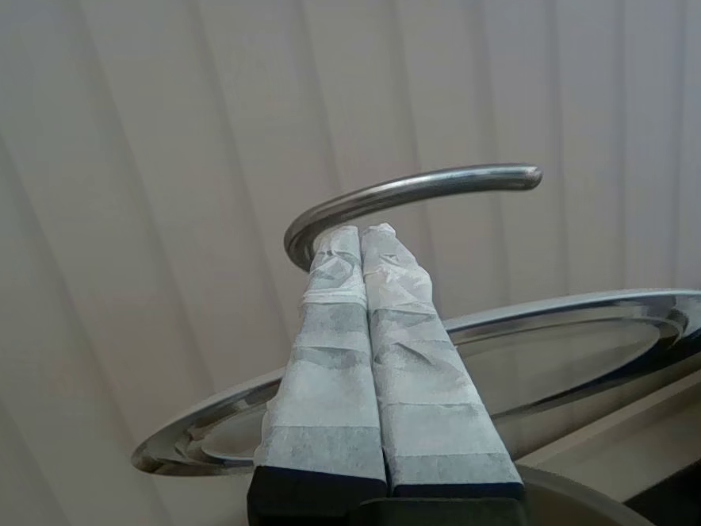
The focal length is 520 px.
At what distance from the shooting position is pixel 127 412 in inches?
15.88

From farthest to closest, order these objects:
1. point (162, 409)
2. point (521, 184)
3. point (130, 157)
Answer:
point (162, 409) → point (130, 157) → point (521, 184)

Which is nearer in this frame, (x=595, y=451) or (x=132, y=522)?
(x=132, y=522)

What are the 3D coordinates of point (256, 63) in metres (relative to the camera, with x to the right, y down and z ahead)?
(-0.067, -0.142, 0.366)

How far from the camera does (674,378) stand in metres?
0.625

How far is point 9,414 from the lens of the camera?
1.204ft

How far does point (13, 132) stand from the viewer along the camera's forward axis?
1.052 feet

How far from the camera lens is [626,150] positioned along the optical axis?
1.699 ft

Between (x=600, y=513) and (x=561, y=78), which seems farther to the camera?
(x=561, y=78)

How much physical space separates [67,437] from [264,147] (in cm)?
27.6

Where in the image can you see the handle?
(411,186)

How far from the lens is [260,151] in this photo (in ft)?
1.263

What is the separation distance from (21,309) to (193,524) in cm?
25.0

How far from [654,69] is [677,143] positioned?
85 mm

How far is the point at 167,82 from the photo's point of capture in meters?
0.347

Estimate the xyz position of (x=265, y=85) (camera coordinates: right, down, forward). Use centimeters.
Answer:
(-6.2, -12.8, 37.3)

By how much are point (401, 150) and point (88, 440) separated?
34.6cm

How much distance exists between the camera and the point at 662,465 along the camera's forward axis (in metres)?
0.547
